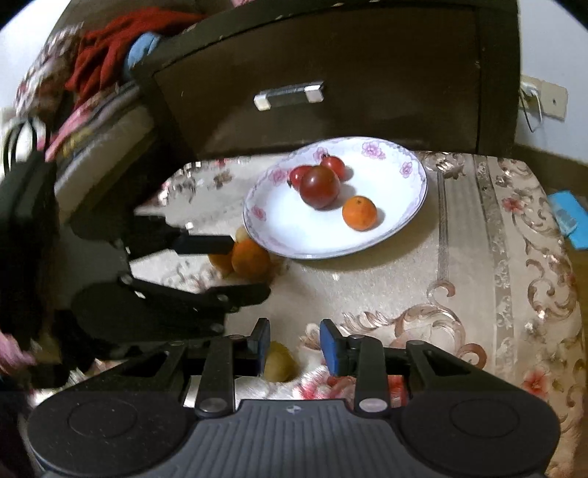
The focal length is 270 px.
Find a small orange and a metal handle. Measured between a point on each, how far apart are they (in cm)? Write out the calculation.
Small orange: at (360, 213), depth ≈ 22.6 cm
Metal handle: at (301, 93), depth ≈ 27.6 cm
Difference in the image plane ≈ 16.2 cm
Depth difference = 27.6 − 22.6 = 5.0 cm
Total distance = √(difference in the image plane² + depth difference²) = √(16.2² + 5.0²) = 17.0 cm
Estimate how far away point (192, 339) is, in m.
0.142
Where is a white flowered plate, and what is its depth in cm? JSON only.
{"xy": [386, 173], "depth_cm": 27.0}
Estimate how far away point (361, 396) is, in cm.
6.1
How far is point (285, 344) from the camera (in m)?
0.202
